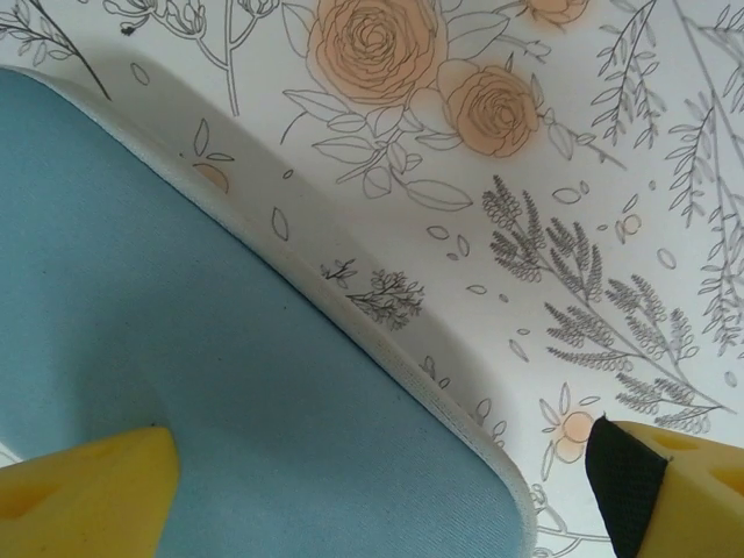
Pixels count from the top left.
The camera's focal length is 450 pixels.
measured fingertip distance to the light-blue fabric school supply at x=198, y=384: 0.04 m
